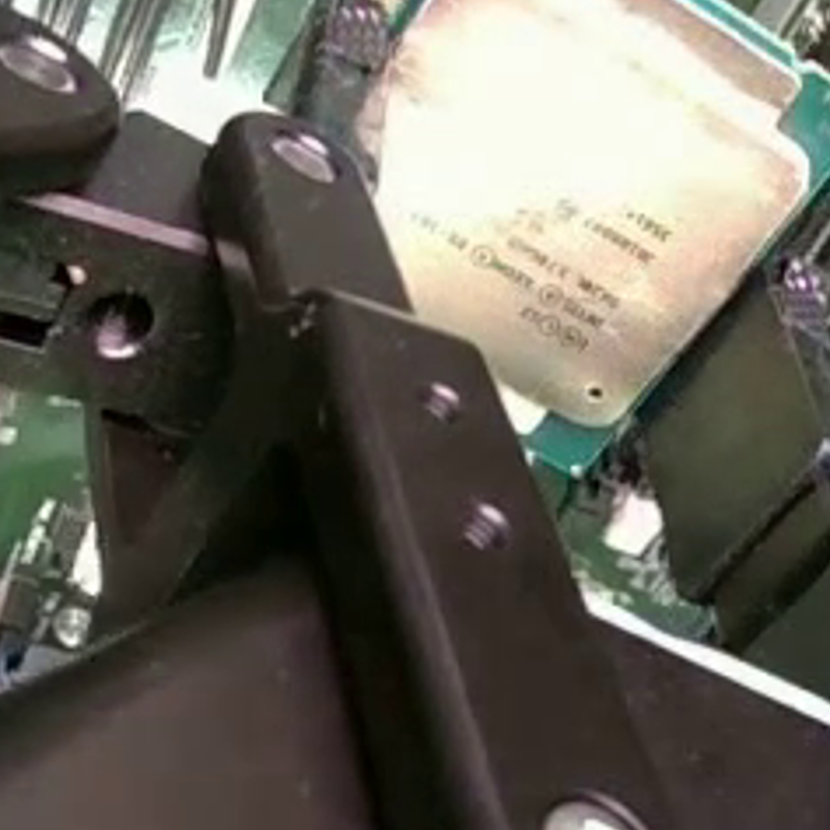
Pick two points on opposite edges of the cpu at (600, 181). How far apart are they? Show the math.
Physical span ≈ 4.5 cm
Edge pixels: (397, 40), (742, 280)
Apparent span = √((742 - 397)² + (280 - 40)²) = 420 px
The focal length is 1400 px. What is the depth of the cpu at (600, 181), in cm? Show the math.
Distance from the camera = focal length × physical span / apparent span = 1400 × 4.5 / 420 = 15.0 cm
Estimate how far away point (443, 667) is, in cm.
7.2
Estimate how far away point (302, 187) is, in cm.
11.4
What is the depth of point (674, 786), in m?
0.084
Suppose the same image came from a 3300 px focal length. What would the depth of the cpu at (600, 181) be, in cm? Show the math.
Distance from the camera = focal length × physical span / apparent span = 3300 × 4.5 / 420 = 35.4 cm
